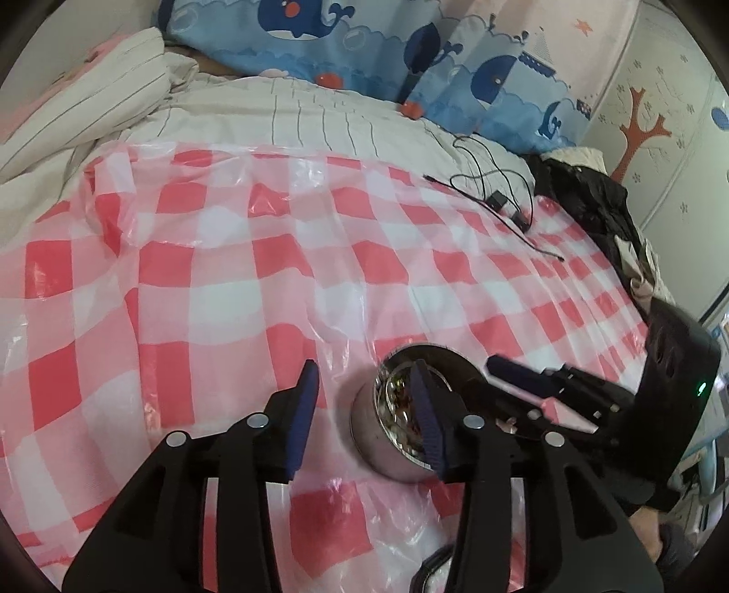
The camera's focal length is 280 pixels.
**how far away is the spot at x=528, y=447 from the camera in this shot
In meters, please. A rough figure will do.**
The z-distance from the camera to the spot at x=528, y=447 is 0.07 m.

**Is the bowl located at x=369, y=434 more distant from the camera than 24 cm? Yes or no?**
No

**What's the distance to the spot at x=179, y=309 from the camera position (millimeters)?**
In this image, the depth of the spot at x=179, y=309 is roughly 171 mm.

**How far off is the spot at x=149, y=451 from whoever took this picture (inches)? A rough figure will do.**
Along the camera's viewing axis, the spot at x=149, y=451 is 4 in out.

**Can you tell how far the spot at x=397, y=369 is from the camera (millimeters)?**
Measured from the camera, the spot at x=397, y=369 is 192 mm away.

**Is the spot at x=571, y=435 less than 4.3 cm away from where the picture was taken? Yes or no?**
No

